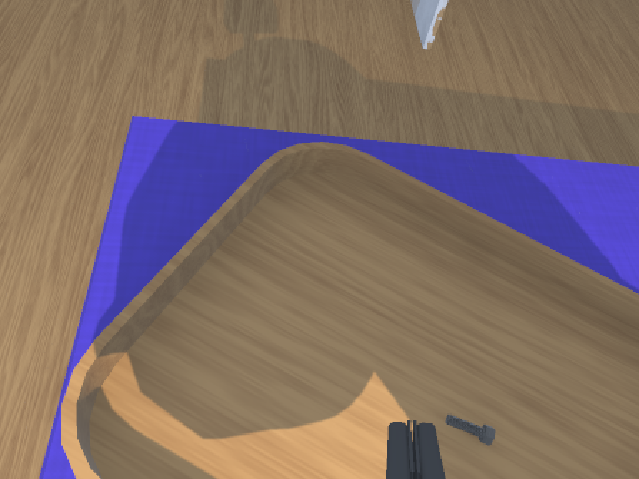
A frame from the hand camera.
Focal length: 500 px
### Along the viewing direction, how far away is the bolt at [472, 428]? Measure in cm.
22.6

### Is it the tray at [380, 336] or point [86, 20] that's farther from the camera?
point [86, 20]

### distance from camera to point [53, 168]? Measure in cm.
125.5

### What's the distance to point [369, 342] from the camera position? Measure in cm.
25.0

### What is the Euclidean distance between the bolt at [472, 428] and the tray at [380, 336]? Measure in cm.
6.1

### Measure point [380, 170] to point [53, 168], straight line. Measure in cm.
117.5

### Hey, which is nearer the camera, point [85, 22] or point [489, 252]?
point [489, 252]

